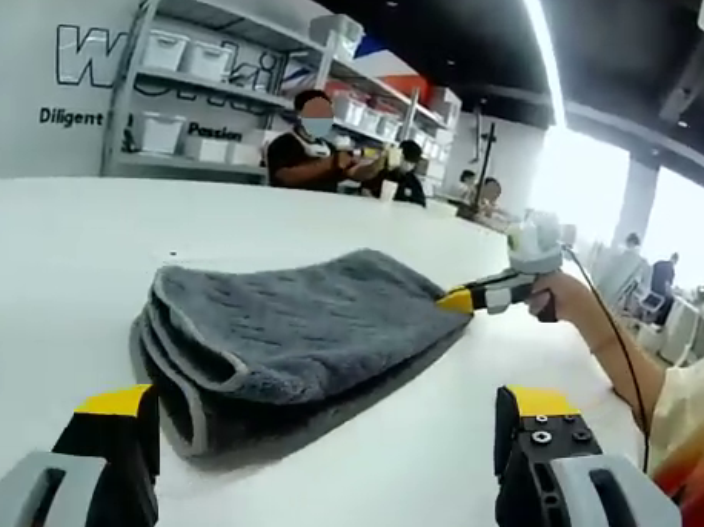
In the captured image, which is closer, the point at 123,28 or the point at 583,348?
the point at 583,348

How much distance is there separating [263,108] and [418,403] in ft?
10.200

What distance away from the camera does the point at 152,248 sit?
38.2 cm

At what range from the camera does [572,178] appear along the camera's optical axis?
15.817 ft

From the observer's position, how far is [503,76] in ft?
12.959

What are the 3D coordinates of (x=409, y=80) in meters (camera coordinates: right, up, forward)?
(0.967, 2.878, 4.543)

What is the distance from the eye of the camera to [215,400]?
0.181m

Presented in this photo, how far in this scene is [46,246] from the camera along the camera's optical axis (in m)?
0.278

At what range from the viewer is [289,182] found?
162.0 cm

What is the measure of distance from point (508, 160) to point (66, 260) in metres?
6.716

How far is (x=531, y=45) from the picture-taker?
281.2 cm

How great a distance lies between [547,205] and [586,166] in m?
1.085

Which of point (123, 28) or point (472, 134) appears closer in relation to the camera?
point (123, 28)

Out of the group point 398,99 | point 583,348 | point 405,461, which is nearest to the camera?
point 405,461

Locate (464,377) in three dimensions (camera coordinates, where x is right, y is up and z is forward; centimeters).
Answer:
(11.4, -11.3, 29.8)

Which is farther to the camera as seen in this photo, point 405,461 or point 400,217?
point 400,217

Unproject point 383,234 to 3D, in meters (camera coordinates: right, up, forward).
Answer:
(0.082, 0.075, 0.837)

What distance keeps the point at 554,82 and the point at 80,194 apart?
14.130 feet

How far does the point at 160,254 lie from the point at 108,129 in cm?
227.1

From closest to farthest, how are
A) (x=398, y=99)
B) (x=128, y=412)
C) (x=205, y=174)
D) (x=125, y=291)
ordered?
(x=128, y=412) < (x=125, y=291) < (x=205, y=174) < (x=398, y=99)

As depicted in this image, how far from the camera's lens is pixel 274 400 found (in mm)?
176

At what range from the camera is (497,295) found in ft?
1.247

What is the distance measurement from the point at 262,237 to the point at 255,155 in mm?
2025
